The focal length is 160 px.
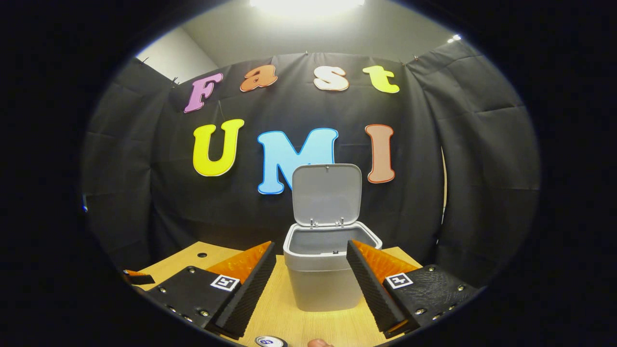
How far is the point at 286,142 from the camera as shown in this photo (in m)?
0.613

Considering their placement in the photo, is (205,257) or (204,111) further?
(204,111)

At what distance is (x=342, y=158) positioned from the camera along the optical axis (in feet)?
2.046

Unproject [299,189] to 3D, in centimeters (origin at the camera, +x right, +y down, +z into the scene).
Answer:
(-3.0, 3.6, 41.8)

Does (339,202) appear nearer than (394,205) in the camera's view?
Yes

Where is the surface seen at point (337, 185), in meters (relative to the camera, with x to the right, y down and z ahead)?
(0.076, 0.024, 0.420)

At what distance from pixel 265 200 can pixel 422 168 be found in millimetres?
774

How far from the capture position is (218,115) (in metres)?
0.609

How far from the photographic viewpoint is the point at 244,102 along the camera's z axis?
621 mm

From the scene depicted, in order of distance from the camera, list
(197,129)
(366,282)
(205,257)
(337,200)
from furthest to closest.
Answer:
(197,129), (205,257), (337,200), (366,282)

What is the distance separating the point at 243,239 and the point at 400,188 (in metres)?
0.826

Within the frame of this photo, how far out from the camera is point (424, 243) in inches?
24.71

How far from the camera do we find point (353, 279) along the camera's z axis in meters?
0.249

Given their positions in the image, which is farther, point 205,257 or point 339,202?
point 205,257

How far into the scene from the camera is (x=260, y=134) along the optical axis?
0.619 metres

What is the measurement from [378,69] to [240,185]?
104.5 cm

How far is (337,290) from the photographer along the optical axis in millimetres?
255

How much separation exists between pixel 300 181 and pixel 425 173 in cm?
64.5

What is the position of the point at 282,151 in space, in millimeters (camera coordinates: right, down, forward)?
(-114, -124, 612)

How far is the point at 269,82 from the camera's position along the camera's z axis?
629 mm

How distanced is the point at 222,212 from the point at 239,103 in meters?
0.608

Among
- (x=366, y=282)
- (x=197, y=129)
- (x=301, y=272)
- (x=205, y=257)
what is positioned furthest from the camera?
(x=197, y=129)

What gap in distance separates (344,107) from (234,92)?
577 mm
